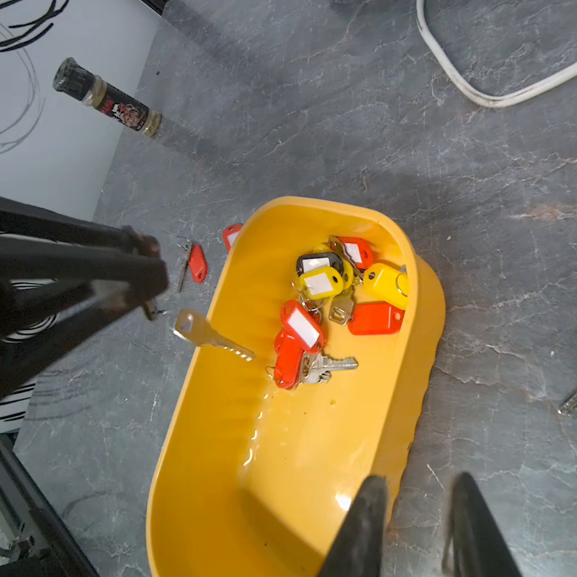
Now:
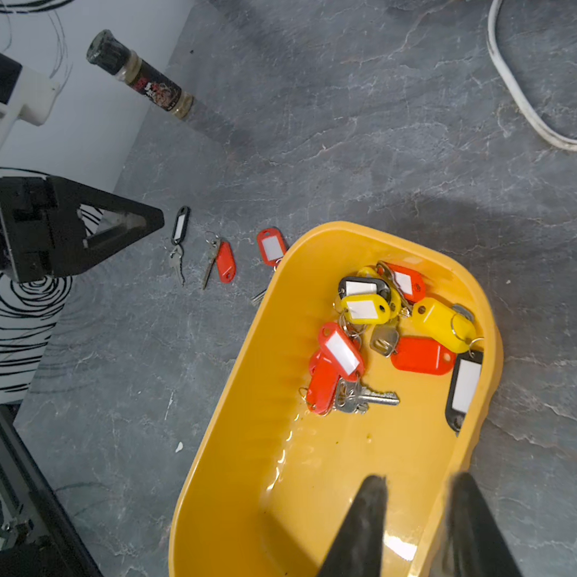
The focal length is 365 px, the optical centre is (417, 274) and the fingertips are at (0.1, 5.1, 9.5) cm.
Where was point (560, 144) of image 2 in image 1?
[485, 102]
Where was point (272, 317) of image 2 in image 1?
[230, 301]
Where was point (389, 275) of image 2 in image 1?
[340, 248]
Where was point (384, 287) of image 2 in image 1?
[337, 259]
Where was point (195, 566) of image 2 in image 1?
[174, 548]
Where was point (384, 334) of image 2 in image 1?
[341, 305]
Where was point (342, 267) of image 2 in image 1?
[297, 246]
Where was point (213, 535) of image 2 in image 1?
[189, 513]
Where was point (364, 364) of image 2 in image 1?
[324, 335]
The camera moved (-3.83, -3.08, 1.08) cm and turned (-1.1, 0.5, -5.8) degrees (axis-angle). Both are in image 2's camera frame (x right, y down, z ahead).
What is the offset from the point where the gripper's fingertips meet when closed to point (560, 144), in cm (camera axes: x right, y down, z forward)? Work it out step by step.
Same point in image 1: (485, 102)
Lens distortion: small
Without the rotation = (485, 102) rotated by (1.1, -0.5, 5.8) degrees = (500, 101)
Disparity in x = 500 - 560 = -60 px
Pixels from centre = 500 - 417 = 83 px
Depth = (focal length × move right - pixels from centre × move ahead) / disparity = (365 × (-3.83) - 83 × 1.08) / (-60) = (-1397.95 - 89.64) / (-60) = -1487.59 / (-60) = 24.8 cm
Right of the camera ≈ 9.8 cm
Down from the camera ≈ -8.3 cm
From the fingertips = (right, down, depth) - fingertips = (9.8, -8.3, 24.8) - (0.1, 5.1, 9.5) = (9.7, -13.4, 15.3) cm
Would the fingertips close on that exact spot? no
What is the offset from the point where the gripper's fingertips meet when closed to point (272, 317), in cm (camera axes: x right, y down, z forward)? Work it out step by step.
Same point in image 1: (230, 301)
Lens distortion: small
Without the rotation = (230, 301) rotated by (1.1, -0.5, 5.8) degrees = (225, 275)
Disparity in x = 225 - 272 = -47 px
Pixels from centre = 225 - 417 = -192 px
Depth = (focal length × move right - pixels from centre × move ahead) / disparity = (365 × (-3.83) - (-192) × 1.08) / (-47) = (-1397.95 - (-207.36)) / (-47) = -1190.59 / (-47) = 25.3 cm
Right of the camera ≈ -10.0 cm
Down from the camera ≈ 2.8 cm
From the fingertips = (right, down, depth) - fingertips = (-10.0, 2.8, 25.3) - (0.1, 5.1, 9.5) = (-10.1, -2.3, 15.8) cm
Would the fingertips close on that exact spot? no
